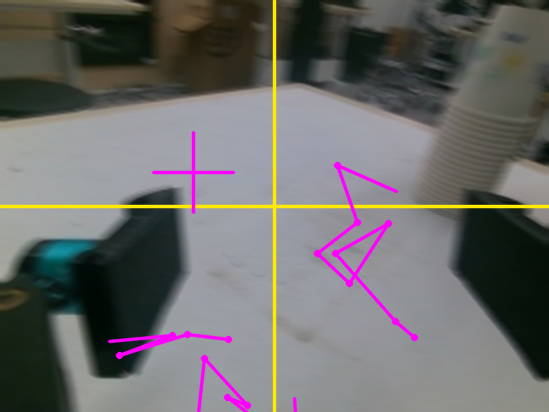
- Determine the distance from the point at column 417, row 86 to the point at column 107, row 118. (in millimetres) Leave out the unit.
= 3746
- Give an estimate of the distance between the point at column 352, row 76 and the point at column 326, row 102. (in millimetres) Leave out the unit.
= 3264
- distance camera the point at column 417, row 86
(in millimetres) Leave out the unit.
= 3632
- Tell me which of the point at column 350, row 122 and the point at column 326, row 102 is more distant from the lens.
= point at column 326, row 102
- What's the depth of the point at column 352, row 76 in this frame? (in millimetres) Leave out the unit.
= 3652
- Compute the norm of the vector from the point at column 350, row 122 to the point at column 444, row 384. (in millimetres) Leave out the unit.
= 439
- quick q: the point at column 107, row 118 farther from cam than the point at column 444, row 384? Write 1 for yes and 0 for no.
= 1
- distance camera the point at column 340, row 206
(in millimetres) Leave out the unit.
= 333
